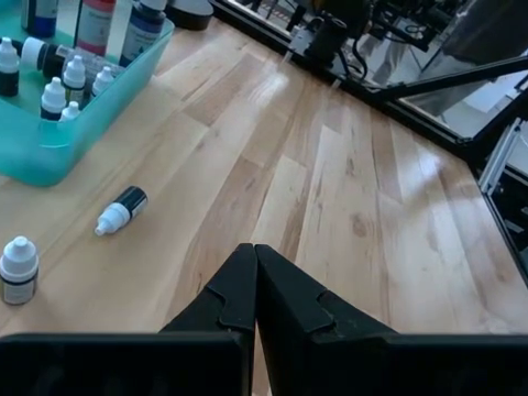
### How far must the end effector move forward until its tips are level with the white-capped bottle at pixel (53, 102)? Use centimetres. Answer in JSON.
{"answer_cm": 19.3}

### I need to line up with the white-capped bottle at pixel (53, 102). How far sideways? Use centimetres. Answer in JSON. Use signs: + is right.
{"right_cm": -14.8}

